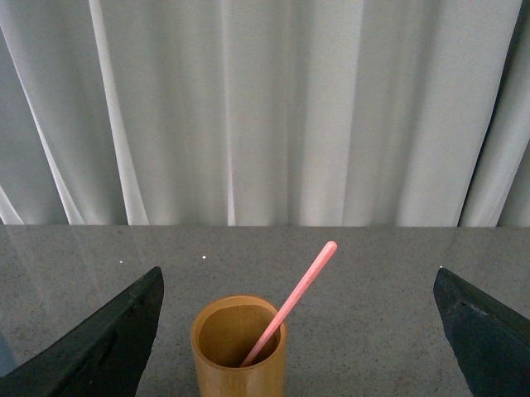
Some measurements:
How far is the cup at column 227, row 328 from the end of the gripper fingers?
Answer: 9.5 in
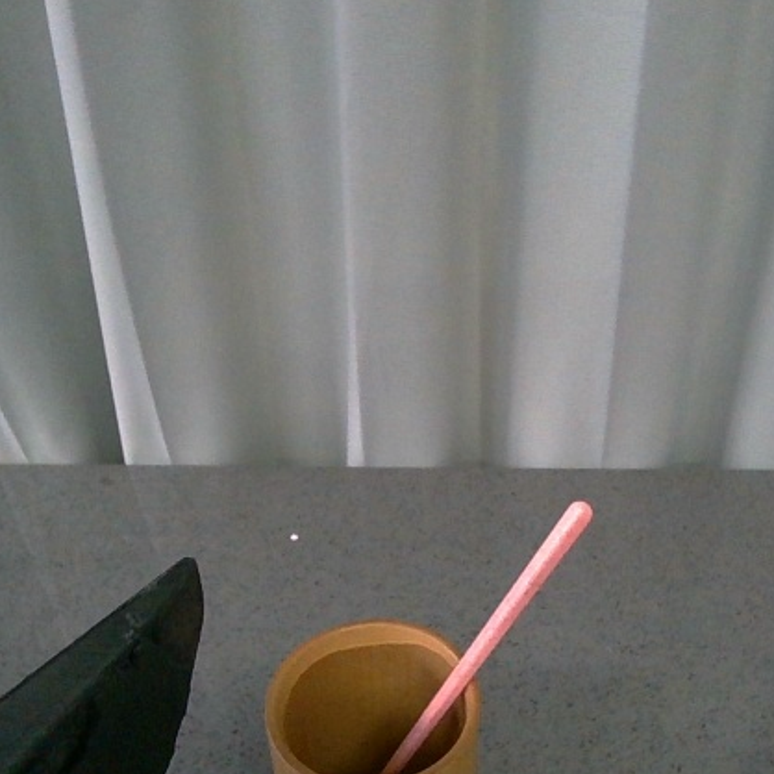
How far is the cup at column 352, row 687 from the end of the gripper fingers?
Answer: 9.4 in
